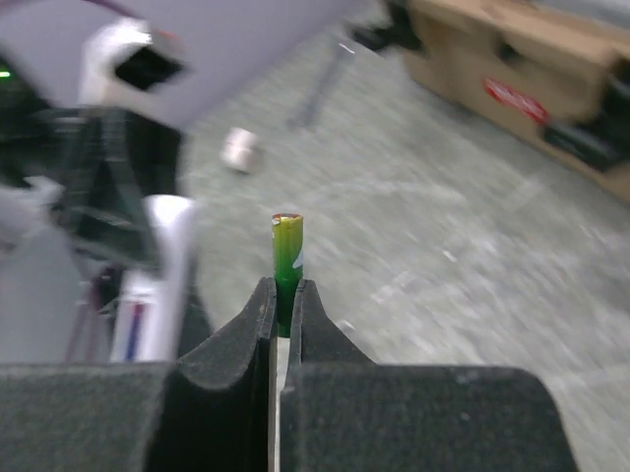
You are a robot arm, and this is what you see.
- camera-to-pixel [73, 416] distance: 3.1cm.
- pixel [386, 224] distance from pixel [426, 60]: 20.7cm.
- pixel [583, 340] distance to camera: 34.3cm.
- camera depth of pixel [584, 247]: 38.4cm.
